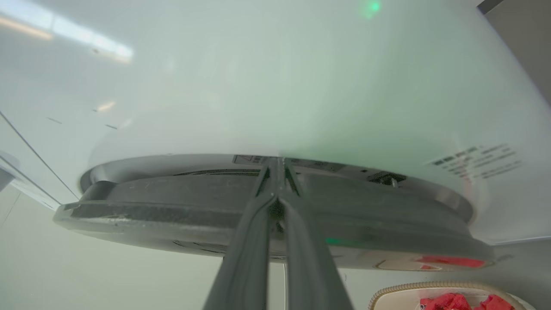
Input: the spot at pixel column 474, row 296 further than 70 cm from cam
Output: No
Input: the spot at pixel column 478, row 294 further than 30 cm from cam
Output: Yes
